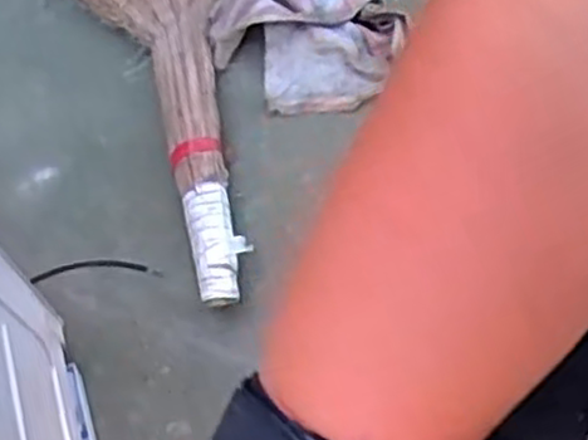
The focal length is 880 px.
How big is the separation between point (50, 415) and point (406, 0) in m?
0.551

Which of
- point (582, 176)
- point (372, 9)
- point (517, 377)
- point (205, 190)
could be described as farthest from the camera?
point (372, 9)

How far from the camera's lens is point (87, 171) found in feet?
2.877

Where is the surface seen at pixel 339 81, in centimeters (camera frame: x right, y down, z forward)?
(4.6, -14.1, 88.9)

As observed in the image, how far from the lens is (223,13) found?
0.941m

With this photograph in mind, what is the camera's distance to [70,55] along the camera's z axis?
0.965m

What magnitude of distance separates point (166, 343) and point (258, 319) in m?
0.080

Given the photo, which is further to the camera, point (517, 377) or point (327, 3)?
point (327, 3)

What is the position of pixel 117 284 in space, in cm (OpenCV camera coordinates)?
(-15.4, 5.6, 79.3)

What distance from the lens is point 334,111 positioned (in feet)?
2.906

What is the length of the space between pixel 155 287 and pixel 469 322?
1.888 ft

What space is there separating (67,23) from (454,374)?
842mm

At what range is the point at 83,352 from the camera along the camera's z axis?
76.5cm

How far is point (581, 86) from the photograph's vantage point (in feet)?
0.668

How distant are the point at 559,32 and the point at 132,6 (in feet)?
2.666

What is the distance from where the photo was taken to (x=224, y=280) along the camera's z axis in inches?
30.63

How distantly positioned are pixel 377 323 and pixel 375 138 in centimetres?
5.1

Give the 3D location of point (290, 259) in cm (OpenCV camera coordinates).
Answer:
(-0.2, 3.5, 78.8)

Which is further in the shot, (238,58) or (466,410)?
(238,58)

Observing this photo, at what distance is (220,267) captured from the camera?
0.779m

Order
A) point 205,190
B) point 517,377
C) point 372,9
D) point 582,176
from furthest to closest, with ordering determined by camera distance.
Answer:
point 372,9 > point 205,190 > point 517,377 > point 582,176

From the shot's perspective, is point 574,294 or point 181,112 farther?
point 181,112

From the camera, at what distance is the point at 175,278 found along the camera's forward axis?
0.784m
